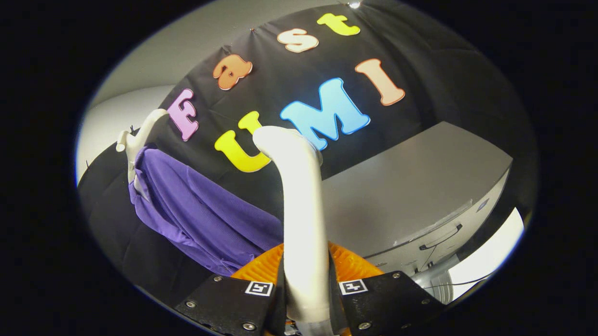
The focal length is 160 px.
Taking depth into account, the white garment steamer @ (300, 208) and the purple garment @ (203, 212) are 25.4 centimeters apart.
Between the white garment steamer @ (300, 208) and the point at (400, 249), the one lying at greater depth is the point at (400, 249).
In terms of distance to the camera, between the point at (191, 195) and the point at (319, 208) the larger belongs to the point at (191, 195).
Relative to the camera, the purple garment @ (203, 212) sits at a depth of 26.5 centimeters.
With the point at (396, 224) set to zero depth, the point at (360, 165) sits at 24.9 centimeters.
